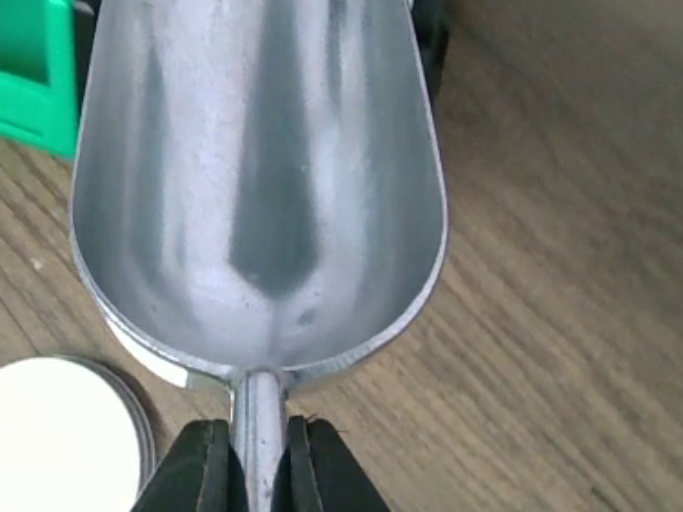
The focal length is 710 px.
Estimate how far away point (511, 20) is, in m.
0.29
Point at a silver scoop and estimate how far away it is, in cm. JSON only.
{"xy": [258, 196], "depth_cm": 11.9}
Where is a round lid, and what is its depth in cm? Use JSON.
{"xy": [44, 463], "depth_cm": 26.6}
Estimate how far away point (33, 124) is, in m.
0.28
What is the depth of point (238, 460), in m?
0.09
